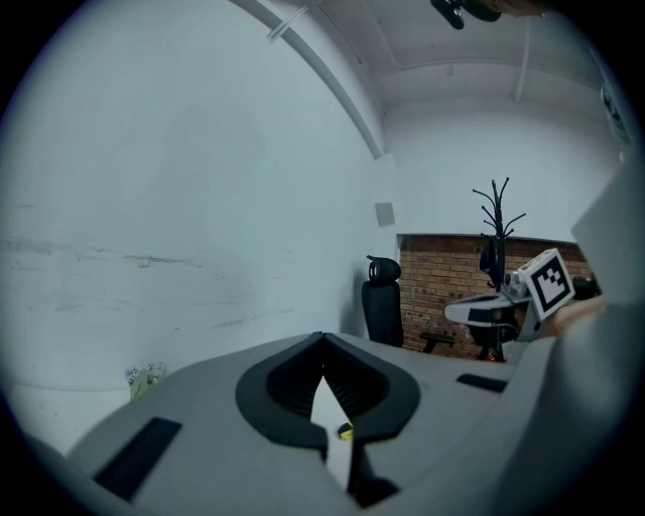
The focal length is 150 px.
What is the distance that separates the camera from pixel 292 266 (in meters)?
0.541

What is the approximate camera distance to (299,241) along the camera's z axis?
563 millimetres

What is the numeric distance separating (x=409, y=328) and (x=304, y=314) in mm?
1278

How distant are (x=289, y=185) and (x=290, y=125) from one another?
0.259 meters

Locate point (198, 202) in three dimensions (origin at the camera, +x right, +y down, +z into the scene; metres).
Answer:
(-0.288, -0.129, 0.281)

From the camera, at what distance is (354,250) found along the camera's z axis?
0.954 meters

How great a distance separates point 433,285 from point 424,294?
0.402 ft

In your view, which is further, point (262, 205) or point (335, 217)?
point (335, 217)

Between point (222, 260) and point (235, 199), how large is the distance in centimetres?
16.5

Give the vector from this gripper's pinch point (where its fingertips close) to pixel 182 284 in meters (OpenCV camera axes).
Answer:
(-0.319, 0.006, 0.155)

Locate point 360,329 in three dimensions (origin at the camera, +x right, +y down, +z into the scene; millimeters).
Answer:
(300, 575, 1144)

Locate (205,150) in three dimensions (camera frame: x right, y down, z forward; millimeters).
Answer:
(-288, -263, 270)

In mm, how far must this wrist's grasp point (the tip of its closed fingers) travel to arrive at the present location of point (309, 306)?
546

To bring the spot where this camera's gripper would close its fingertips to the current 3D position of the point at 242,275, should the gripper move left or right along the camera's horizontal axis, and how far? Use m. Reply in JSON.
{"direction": "left", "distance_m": 0.229}

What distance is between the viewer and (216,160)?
298 mm

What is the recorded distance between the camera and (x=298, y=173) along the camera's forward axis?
21.04 inches

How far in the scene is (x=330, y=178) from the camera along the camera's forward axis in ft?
2.305

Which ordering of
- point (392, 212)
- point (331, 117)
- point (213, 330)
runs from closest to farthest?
point (213, 330) → point (331, 117) → point (392, 212)

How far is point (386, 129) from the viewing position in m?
1.438

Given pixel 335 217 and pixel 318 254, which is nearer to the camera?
pixel 318 254

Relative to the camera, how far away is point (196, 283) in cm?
29.0

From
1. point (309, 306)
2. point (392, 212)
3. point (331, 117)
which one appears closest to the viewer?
point (309, 306)

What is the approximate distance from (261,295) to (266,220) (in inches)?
9.13

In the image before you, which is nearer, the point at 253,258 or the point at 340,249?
the point at 253,258

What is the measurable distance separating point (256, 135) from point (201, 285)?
1.501 ft

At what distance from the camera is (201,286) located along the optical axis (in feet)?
0.982

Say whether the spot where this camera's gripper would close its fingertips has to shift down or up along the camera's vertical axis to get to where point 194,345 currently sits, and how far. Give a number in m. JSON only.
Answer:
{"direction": "down", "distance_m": 0.159}
